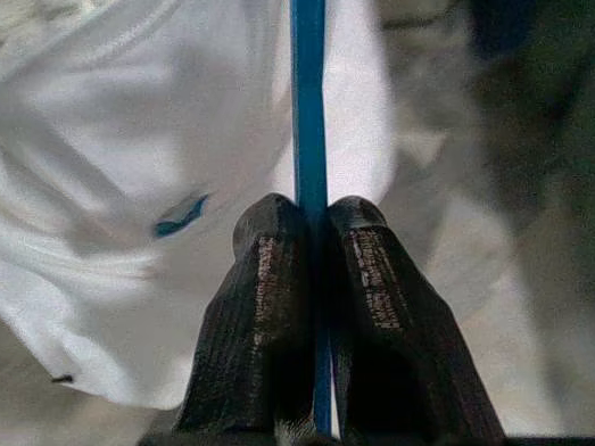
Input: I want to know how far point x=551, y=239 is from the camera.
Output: About 855 millimeters.
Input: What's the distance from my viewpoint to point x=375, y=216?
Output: About 86 millimeters.
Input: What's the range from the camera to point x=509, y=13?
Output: About 856 millimeters.
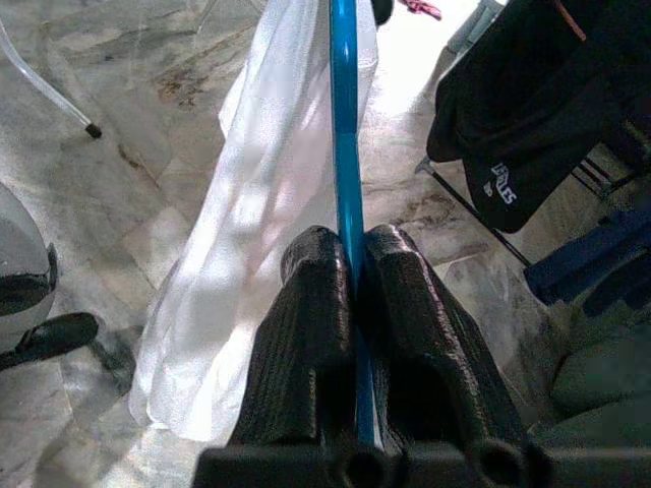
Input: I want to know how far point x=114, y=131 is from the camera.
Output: About 954 millimeters.
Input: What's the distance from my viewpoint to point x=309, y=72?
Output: About 171 millimeters.
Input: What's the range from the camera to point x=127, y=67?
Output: About 1074 millimeters.
